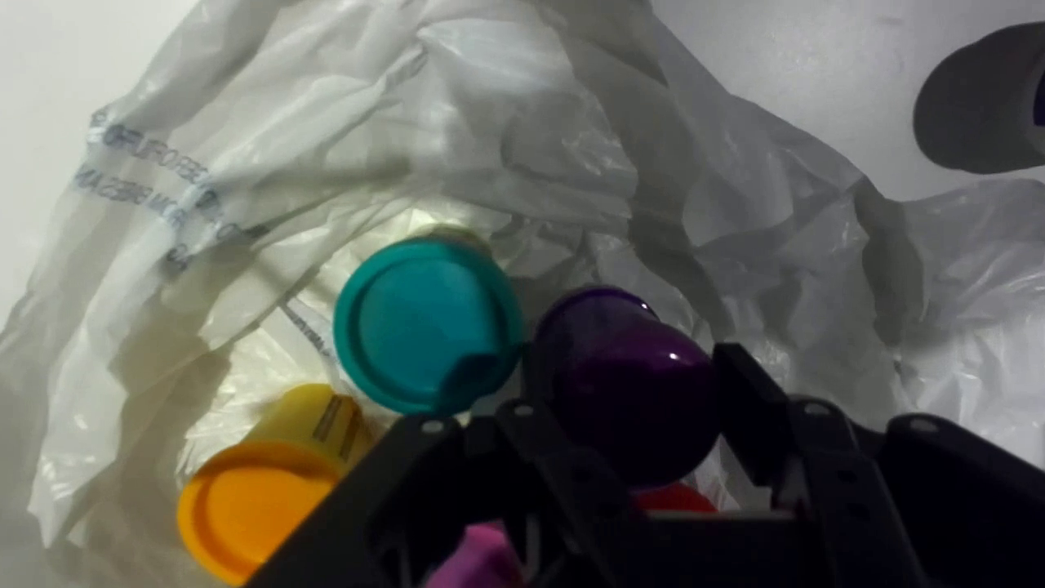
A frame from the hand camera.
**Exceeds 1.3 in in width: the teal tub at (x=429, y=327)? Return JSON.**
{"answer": true}

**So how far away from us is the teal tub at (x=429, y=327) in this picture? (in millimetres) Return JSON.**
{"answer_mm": 160}

